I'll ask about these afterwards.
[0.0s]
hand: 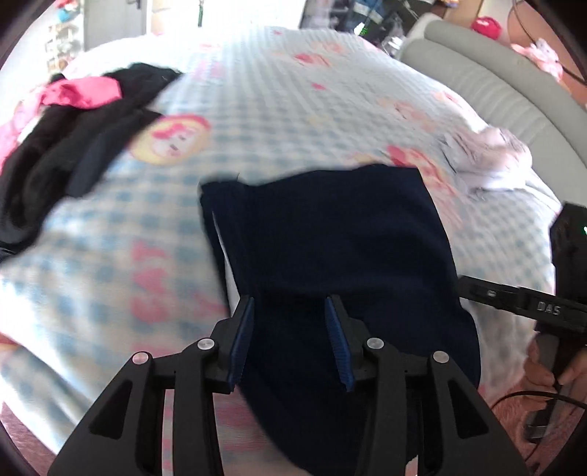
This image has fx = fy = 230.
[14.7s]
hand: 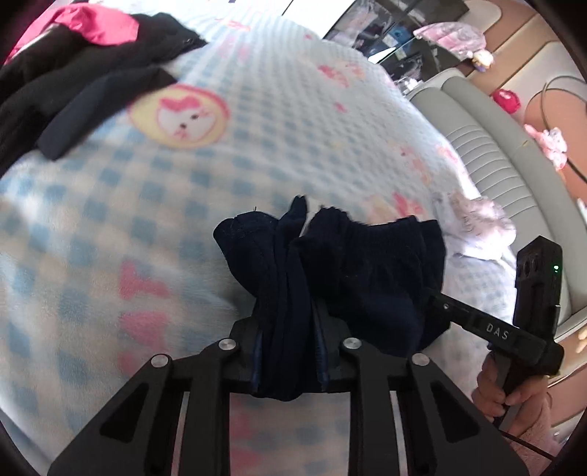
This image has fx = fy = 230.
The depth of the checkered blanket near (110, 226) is 92 millimeters.
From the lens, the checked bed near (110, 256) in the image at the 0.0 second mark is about 130 millimeters away.
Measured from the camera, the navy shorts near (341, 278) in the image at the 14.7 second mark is 119 millimeters away.
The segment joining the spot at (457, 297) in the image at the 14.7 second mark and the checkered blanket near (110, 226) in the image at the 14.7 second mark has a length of 431 millimeters.
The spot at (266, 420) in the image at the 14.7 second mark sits 94 millimeters from the camera.
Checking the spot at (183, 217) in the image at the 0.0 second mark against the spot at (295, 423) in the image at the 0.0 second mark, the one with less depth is the spot at (295, 423) in the image at the 0.0 second mark.
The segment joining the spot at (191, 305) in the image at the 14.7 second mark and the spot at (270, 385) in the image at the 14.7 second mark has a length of 55 millimeters.
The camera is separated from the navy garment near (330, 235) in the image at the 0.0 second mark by 173 millimeters.
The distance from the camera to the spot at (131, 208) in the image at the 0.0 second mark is 163 millimeters.
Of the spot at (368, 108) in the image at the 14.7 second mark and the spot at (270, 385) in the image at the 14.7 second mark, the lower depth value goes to the spot at (270, 385) in the image at the 14.7 second mark.
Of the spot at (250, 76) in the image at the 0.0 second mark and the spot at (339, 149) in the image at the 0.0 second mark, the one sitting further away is the spot at (250, 76) in the image at the 0.0 second mark.
